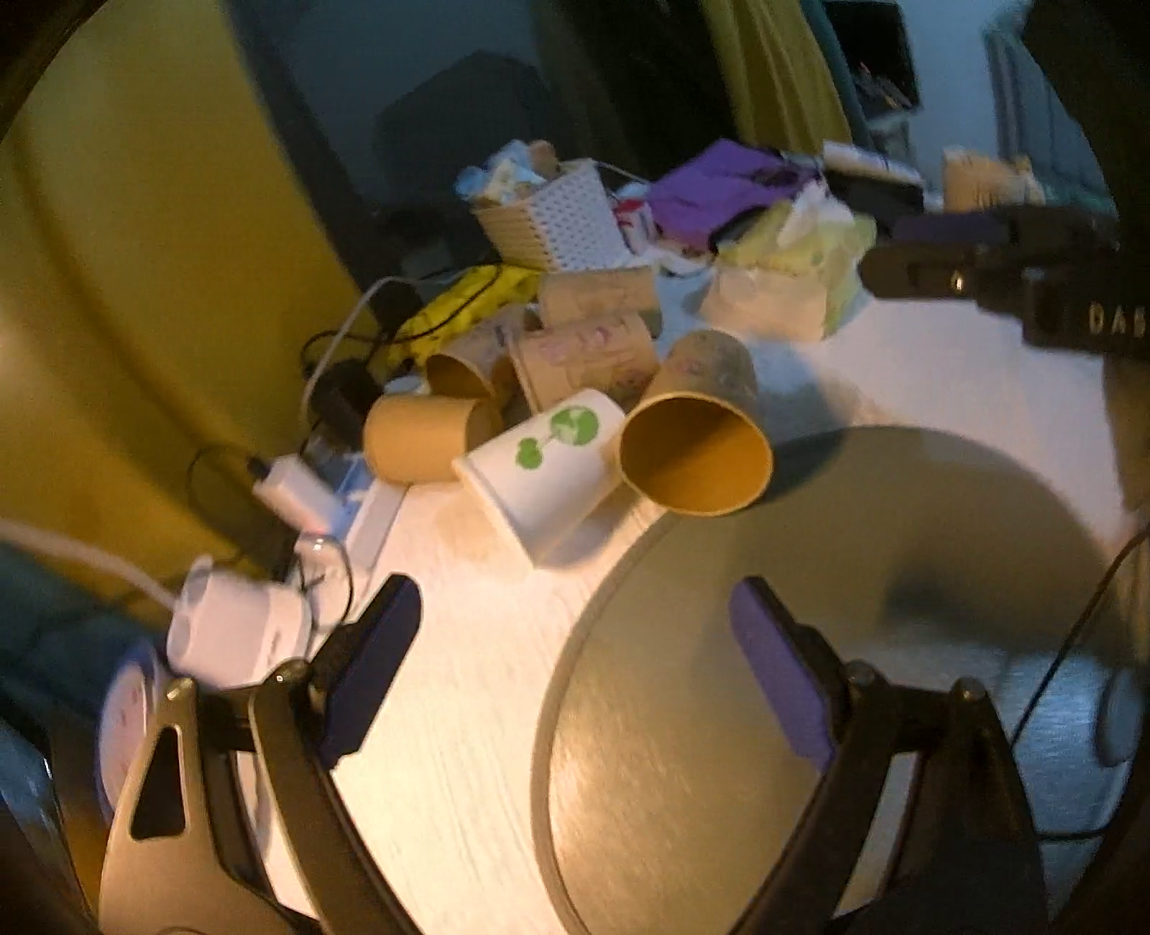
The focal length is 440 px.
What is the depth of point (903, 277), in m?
0.103
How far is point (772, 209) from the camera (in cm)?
29.9
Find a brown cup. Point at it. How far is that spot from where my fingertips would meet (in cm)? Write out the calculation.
Where the fingertips would meet: at (572, 580), depth ≈ 13.1 cm
Brown cup: at (413, 436), depth ≈ 27.3 cm
Ahead = object depth - fingertip depth = 27.3 - 13.1 = 14.2 cm
Right of the fingertips ≈ -10.3 cm
Down from the fingertips ≈ -5.3 cm
Straight-line distance = √(ahead² + right² + down²) = √(14.2² + (-10.3)² + (-5.3)²) = 18.3 cm
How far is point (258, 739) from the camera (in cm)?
4.9
